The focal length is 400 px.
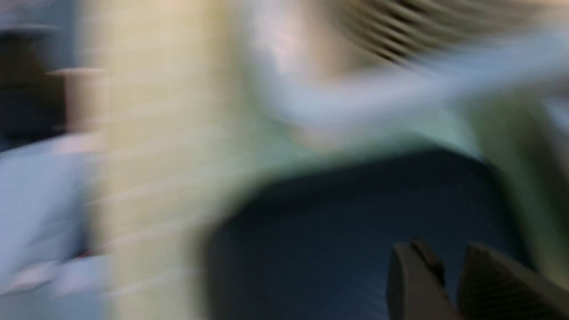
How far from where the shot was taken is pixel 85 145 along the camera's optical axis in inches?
17.69

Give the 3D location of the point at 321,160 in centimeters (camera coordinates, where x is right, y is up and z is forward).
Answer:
(3.1, 0.7, 43.3)

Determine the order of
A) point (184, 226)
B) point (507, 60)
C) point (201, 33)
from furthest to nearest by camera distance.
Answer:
point (201, 33) → point (184, 226) → point (507, 60)

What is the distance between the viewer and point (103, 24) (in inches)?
19.93

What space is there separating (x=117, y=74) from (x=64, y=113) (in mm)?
99

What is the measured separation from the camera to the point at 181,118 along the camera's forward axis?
45.5cm

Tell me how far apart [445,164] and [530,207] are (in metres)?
0.096

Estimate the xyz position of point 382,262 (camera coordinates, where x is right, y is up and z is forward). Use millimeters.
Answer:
(87, -92, 391)

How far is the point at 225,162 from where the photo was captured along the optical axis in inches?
17.10

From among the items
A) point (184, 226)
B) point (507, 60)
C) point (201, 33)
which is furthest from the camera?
point (201, 33)

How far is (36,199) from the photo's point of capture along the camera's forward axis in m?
0.453

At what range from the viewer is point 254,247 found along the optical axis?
39.7 cm

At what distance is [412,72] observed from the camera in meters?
0.303

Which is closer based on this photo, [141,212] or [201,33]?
[141,212]

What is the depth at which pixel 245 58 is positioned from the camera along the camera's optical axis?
0.486 metres

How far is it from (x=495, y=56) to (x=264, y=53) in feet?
0.575

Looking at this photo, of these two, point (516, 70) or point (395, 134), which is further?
point (395, 134)

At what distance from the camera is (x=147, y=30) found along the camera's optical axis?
19.79 inches

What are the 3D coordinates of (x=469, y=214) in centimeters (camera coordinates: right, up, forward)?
(17.9, -4.7, 40.9)

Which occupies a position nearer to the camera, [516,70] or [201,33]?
[516,70]

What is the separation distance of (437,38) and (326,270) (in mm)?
228

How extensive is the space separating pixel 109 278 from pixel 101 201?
0.266 ft

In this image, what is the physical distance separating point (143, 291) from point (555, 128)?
16.36 inches
